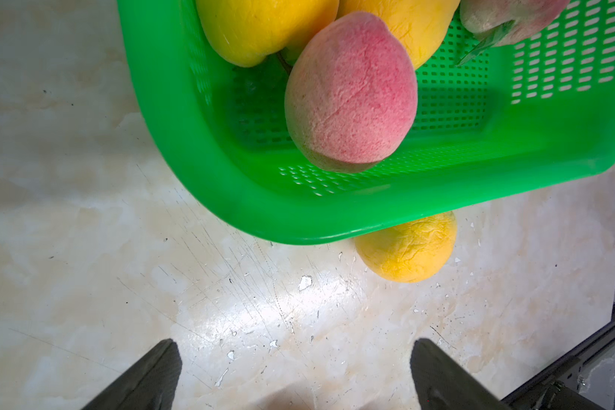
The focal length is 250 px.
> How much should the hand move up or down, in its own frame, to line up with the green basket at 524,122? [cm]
You'd move 5.1 cm up.
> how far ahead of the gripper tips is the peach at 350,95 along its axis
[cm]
Something like 6.0 cm.
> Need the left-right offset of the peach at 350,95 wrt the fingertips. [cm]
Probably 2.6 cm to the right.
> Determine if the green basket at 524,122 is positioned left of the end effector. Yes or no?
no
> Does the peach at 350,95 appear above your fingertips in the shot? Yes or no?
Yes.
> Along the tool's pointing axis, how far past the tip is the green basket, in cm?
Around 21.1 cm to go.
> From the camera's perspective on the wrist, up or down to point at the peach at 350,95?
Up, as the camera sees it.
